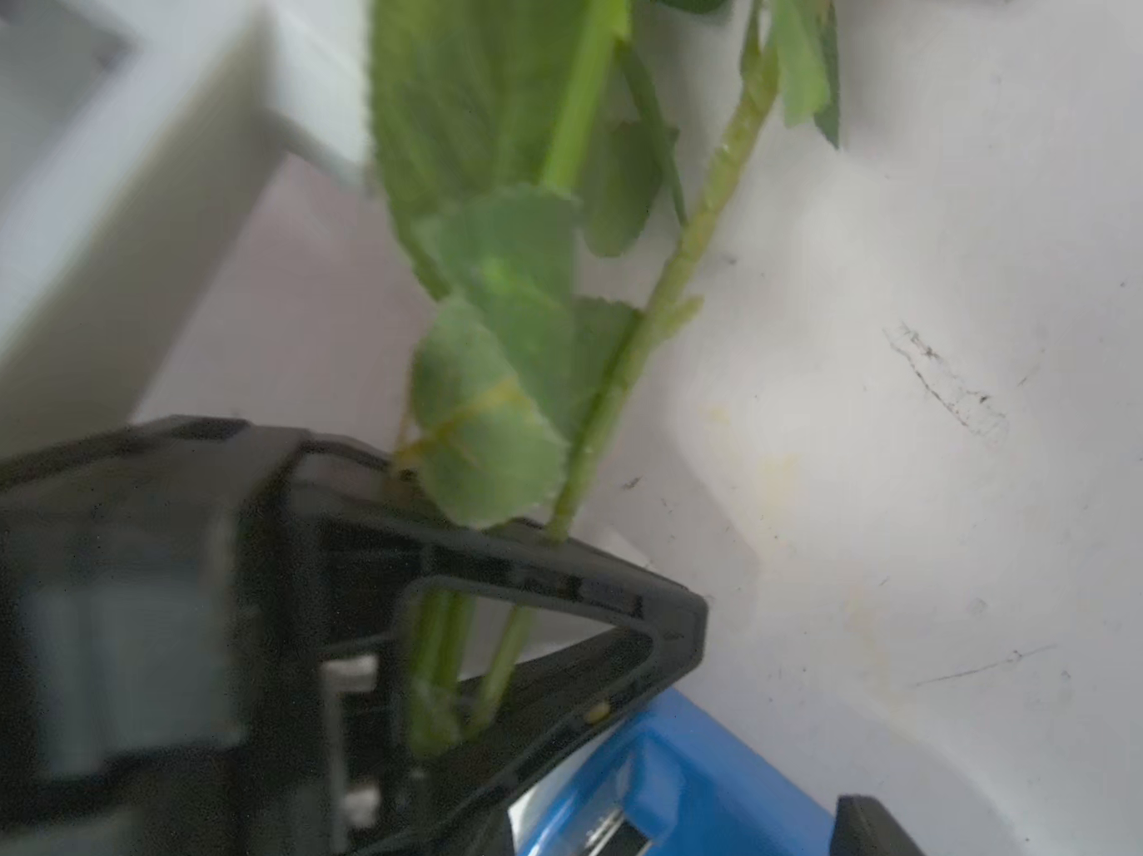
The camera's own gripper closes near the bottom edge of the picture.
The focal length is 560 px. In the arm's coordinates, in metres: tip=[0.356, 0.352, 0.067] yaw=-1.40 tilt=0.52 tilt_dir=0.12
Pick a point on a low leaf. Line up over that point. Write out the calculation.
Low leaf: at (799, 98)
Spot straight below the gripper: (626, 750)
Offset right in the picture ≈ 0.028 m
Offset up in the picture ≈ 0.122 m
Picture right, in the arm's axes = (cos(yaw), sin(yaw)) = (cos(-1.40), sin(-1.40)) = (0.170, -0.985)
Picture up, in the arm's axes = (-sin(yaw), cos(yaw)) = (0.985, 0.170)
Move = offset right * picture right + offset up * picture up = 0.028 * (0.170, -0.985) + 0.122 * (0.985, 0.170) = (0.125, -0.007) m
Target = tip + move = (0.356, 0.352) + (0.125, -0.007) = (0.481, 0.345) m
Length of the move = sqrt(0.125^2 + (-0.007)^2) = 0.125 m
Already lined up (within 0.02 m)? 0.125 >= 0.02, so no
